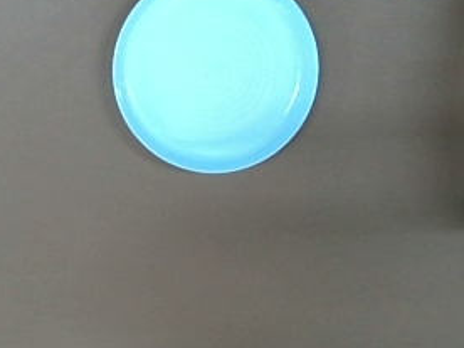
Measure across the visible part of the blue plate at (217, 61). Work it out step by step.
True span ≈ 18.6 cm
Edge pixels: (113, 69), (318, 69)
Span in pixels = 318 − 113 = 205 px
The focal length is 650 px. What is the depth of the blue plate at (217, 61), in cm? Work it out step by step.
Depth = focal length × true span / span in pixels = 650 × 18.6 / 205 = 59.0 cm
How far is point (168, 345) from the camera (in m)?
0.647
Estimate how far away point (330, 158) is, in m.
0.618
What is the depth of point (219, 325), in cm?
64.4
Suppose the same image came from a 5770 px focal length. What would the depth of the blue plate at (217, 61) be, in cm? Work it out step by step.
Depth = focal length × true span / span in pixels = 5770 × 18.6 / 205 = 523.5 cm
